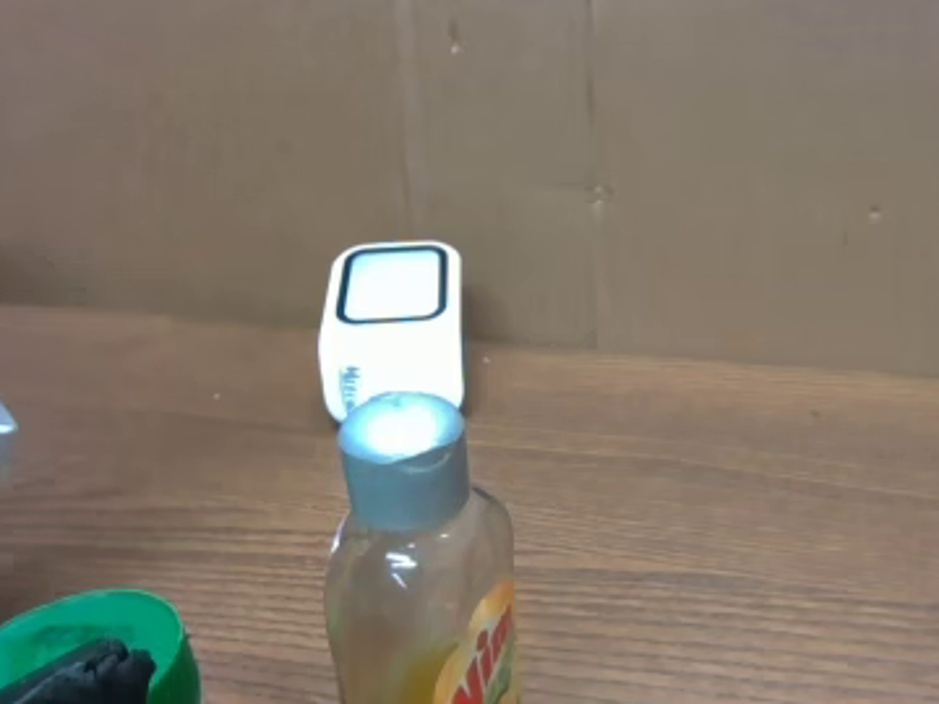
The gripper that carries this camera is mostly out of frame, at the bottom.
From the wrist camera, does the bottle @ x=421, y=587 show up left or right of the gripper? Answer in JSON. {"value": "left"}
